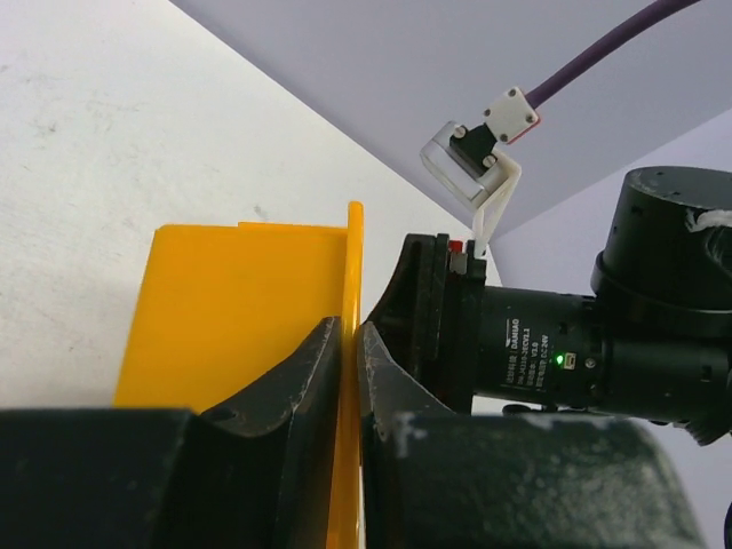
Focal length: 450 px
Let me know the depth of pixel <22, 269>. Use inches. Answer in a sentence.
The distance between the lens and pixel <22, 269> is 11.0 in.
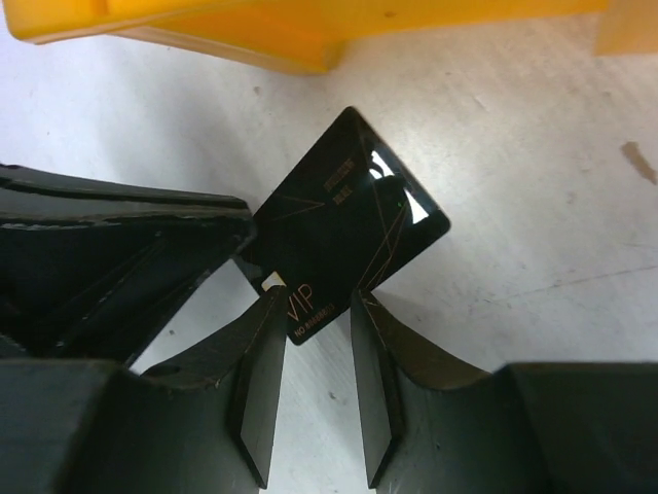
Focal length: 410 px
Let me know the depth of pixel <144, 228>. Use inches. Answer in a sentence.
The distance between the lens and pixel <144, 228> is 5.0 in.
